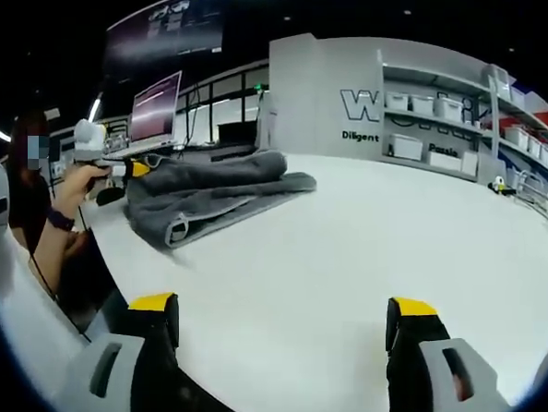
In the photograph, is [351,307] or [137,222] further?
[137,222]

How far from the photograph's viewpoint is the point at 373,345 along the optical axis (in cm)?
9.2

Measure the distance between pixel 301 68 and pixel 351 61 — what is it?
0.770m

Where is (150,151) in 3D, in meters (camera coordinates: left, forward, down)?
(0.362, 0.478, -0.163)

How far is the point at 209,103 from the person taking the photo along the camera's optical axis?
422.2cm

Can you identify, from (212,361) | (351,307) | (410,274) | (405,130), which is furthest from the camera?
(405,130)

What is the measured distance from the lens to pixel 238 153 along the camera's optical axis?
8.561ft

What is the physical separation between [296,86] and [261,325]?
121.74 inches

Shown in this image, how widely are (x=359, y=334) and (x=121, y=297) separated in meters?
0.203

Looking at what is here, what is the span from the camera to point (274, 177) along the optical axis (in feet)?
1.371

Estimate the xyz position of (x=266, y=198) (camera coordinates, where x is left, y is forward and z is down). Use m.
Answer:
(0.014, 0.360, -0.014)

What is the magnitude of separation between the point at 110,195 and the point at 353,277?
583mm

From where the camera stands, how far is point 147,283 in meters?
0.150

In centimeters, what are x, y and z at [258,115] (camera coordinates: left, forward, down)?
(22.3, 261.7, -130.1)

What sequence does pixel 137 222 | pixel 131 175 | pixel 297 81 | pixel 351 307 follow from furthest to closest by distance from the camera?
pixel 297 81
pixel 131 175
pixel 137 222
pixel 351 307

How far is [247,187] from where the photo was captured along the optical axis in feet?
1.217

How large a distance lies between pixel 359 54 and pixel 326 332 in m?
3.182

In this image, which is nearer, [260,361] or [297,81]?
[260,361]

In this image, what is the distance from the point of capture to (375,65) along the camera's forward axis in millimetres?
1944

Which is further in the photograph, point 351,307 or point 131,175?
point 131,175

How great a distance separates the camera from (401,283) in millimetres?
144

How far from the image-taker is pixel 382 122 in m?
1.706

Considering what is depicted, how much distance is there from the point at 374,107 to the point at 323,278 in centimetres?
280.8
